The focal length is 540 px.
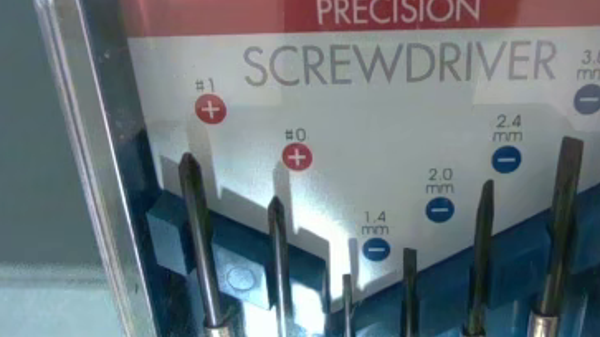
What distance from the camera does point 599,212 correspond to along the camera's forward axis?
70mm

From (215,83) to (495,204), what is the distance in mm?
42

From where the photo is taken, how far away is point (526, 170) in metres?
0.071

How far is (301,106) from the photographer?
0.073 metres

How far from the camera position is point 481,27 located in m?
0.066

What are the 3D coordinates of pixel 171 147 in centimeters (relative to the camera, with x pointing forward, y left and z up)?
(7.8, 1.7, 0.3)

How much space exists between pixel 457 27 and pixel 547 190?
0.087 feet

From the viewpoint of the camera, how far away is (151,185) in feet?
0.260

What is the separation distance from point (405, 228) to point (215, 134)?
0.030 metres

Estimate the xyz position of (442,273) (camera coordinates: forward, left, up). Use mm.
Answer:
(77, -21, -16)

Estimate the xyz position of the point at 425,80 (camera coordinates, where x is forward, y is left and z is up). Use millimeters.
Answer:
(69, -16, 12)

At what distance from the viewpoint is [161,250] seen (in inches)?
3.08

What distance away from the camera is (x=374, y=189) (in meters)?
0.075

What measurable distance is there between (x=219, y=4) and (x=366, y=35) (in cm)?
1.9

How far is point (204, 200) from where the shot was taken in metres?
0.078

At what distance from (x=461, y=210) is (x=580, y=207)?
0.017 meters

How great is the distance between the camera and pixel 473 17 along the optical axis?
0.214 ft
